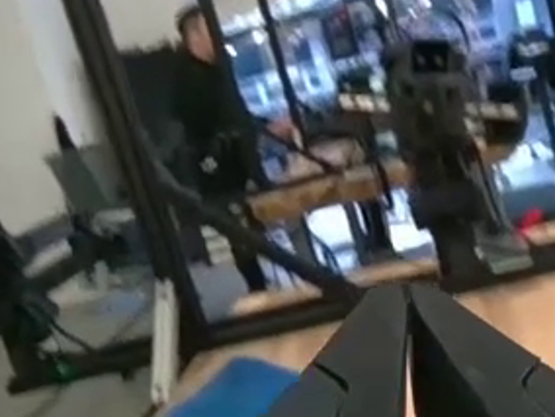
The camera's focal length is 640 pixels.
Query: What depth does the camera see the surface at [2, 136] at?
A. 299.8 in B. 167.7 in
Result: B. 167.7 in
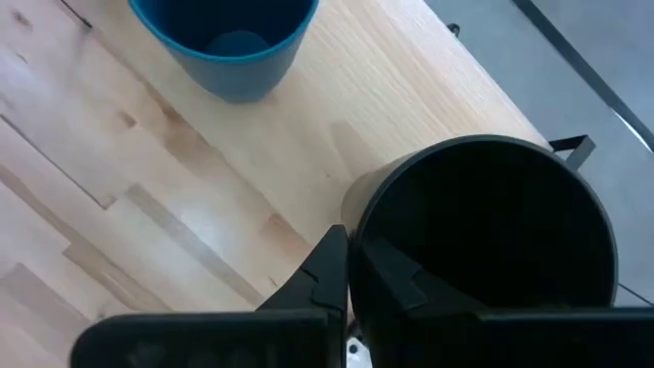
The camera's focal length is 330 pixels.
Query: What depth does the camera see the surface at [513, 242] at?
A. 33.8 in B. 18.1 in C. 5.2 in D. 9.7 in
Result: C. 5.2 in
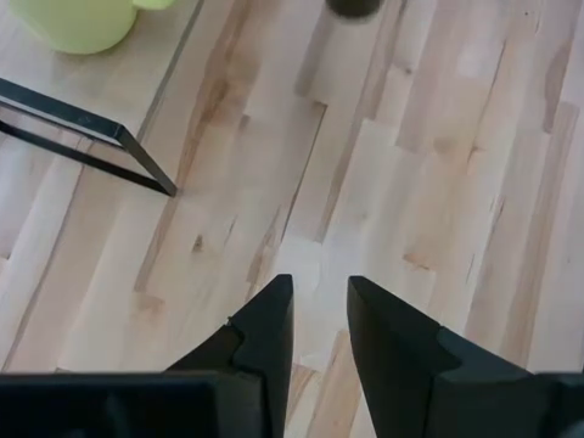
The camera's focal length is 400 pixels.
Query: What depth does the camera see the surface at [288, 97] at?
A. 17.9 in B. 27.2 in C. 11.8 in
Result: A. 17.9 in
